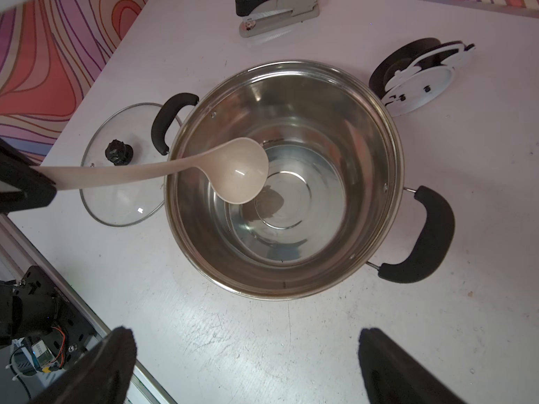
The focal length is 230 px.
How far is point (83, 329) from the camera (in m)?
0.400
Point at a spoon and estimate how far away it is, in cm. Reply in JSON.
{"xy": [242, 170], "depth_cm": 31.5}
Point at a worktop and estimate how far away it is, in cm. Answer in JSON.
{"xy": [489, 217], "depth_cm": 29.3}
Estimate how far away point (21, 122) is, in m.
0.522
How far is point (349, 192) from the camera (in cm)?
33.1
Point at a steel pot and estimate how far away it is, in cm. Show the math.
Pixel: (358, 124)
Endpoints: (201, 101), (367, 259)
Span in pixels = √((367 − 201)² + (259 − 101)²) = 229 px
Actual span ≈ 27.0 cm
Depth = focal length × actual span / span in pixels = 230 × 27.0 / 229 = 27.1 cm
